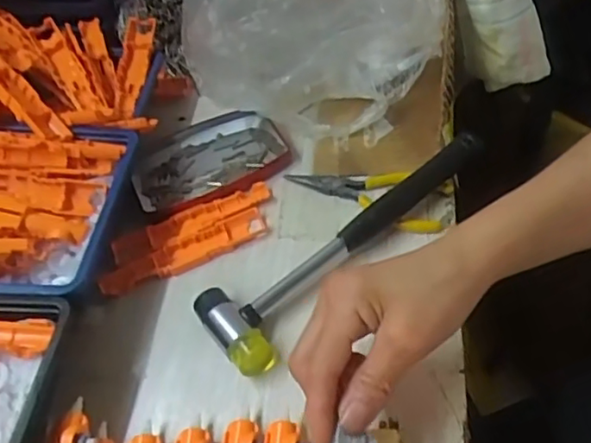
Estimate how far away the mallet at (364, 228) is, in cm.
42.7
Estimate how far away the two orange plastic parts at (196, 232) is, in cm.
44.5
